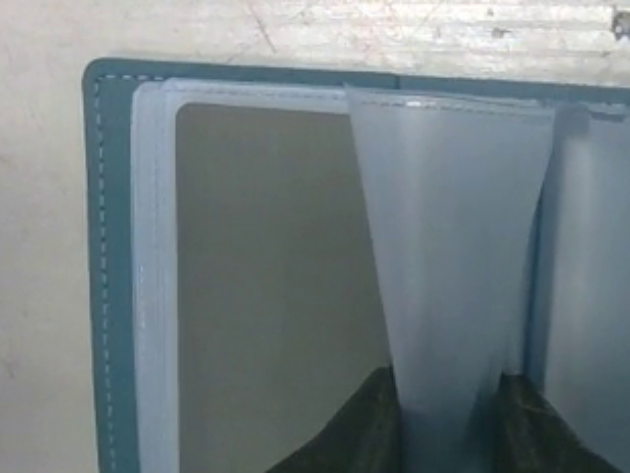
depth to pixel (170, 290) ... 17.1 cm
depth to pixel (486, 188) ... 13.4 cm
depth to pixel (449, 453) ... 14.1 cm
depth to pixel (604, 102) ... 14.1 cm
